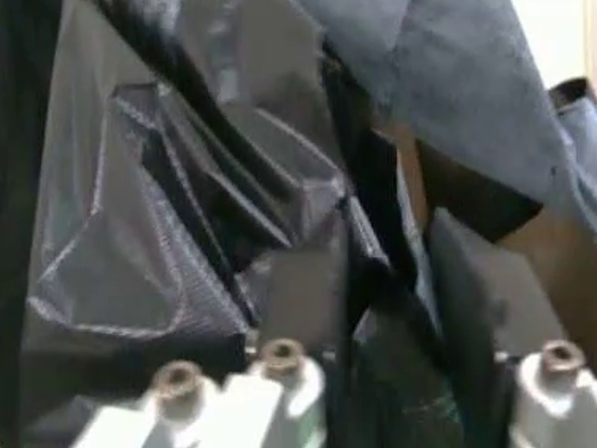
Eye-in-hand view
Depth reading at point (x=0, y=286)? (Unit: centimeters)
26.9 cm.

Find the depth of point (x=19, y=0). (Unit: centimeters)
27.0 cm.

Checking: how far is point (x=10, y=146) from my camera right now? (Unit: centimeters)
26.9 cm.

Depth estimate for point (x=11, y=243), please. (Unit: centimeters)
27.1 cm.

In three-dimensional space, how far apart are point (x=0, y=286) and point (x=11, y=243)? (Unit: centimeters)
1.7 cm.

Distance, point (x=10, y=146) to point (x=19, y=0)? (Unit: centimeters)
5.4 cm.

